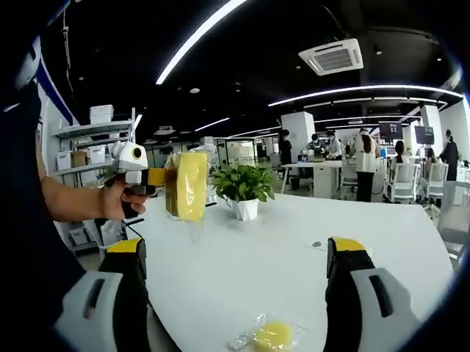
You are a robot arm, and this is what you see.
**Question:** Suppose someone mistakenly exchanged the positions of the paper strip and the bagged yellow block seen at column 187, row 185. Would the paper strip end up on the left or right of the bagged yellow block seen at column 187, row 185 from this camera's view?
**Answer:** left

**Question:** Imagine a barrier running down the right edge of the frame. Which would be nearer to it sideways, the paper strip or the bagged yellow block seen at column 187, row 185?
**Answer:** the paper strip

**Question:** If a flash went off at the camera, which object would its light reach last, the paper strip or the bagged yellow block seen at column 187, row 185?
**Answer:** the paper strip

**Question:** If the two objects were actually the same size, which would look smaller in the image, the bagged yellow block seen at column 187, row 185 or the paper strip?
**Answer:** the paper strip

